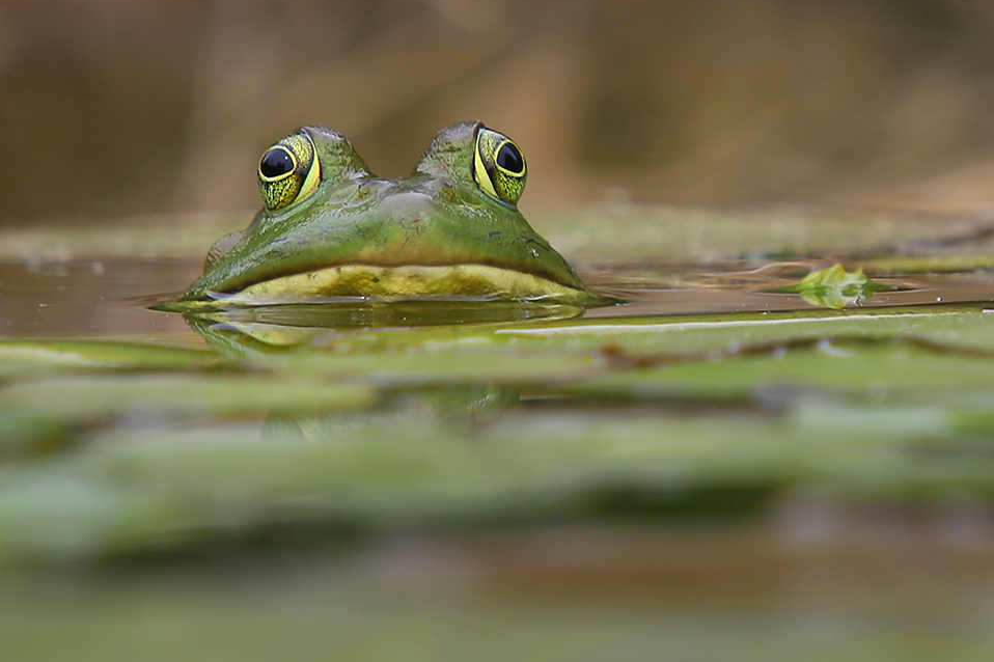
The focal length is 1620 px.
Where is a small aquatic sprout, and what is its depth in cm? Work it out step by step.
Pixel: (833, 287)
Edge pixels: (781, 290), (873, 286)
Size in pixels = √((873 - 781)² + (290 - 286)²) = 92 px
Real size ≈ 1.5 cm
Depth = focal length · real size / size in pixels = 1620 · 1.5 / 92 = 26.4 cm
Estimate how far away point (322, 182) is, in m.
0.259
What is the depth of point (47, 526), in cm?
13.1
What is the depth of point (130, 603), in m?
0.125
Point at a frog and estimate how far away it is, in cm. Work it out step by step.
Pixel: (385, 230)
Edge pixels: (210, 249), (527, 222)
Size in pixels = √((527 - 210)² + (249 - 222)²) = 318 px
Real size ≈ 4.9 cm
Depth = focal length · real size / size in pixels = 1620 · 4.9 / 318 = 25.0 cm
